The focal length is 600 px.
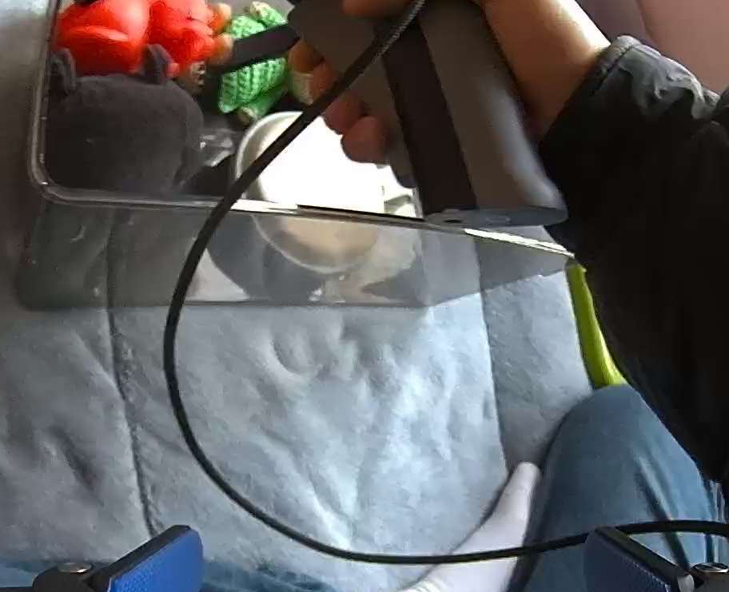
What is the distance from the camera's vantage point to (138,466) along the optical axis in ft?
0.915

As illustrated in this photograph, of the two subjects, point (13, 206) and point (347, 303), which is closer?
point (13, 206)

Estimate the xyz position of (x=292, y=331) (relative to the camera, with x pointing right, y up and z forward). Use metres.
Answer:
(-0.042, -0.021, 0.353)

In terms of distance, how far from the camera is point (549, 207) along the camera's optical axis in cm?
15.5

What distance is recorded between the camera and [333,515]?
1.113 ft

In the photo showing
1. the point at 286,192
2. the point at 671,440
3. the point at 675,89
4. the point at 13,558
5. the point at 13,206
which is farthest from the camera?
the point at 671,440

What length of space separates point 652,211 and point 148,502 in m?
0.259

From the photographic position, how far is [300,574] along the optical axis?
308mm

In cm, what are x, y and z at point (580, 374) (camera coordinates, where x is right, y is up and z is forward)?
(18.4, -6.4, 48.7)

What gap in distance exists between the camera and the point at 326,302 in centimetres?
36.8

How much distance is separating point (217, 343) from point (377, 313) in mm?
116

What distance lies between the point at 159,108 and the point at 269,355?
151mm

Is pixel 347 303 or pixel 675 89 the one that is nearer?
pixel 675 89

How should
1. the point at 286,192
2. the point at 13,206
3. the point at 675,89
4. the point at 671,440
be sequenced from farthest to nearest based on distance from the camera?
the point at 671,440
the point at 286,192
the point at 13,206
the point at 675,89

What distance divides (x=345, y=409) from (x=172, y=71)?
0.717 feet

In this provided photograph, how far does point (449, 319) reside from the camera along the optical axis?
43.8 cm

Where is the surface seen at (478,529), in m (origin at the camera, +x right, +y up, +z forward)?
(0.082, -0.168, 0.408)

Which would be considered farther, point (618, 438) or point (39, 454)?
point (618, 438)

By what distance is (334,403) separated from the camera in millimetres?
359

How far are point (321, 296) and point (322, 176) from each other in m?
0.074

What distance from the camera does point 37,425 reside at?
0.251m

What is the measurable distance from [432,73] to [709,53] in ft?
2.113

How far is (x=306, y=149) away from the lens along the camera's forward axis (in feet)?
1.168
